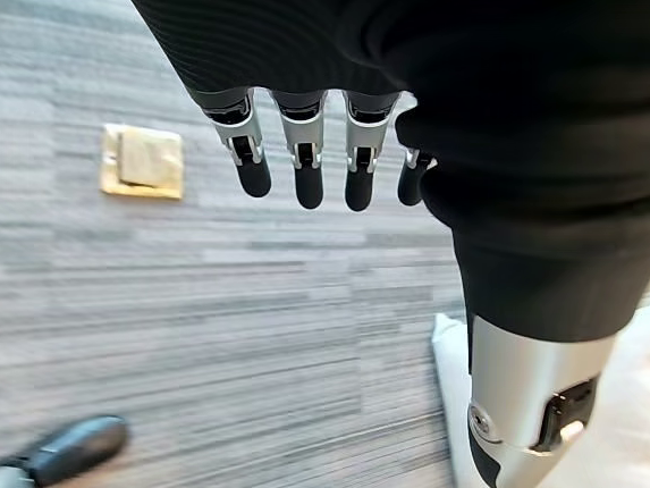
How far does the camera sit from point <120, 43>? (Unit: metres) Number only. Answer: 0.615
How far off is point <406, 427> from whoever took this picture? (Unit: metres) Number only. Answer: 0.659
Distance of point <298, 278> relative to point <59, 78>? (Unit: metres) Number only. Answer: 0.478
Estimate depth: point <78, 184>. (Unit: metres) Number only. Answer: 0.540
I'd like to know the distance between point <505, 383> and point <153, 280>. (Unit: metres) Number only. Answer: 0.571
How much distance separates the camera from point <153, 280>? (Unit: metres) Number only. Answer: 0.549
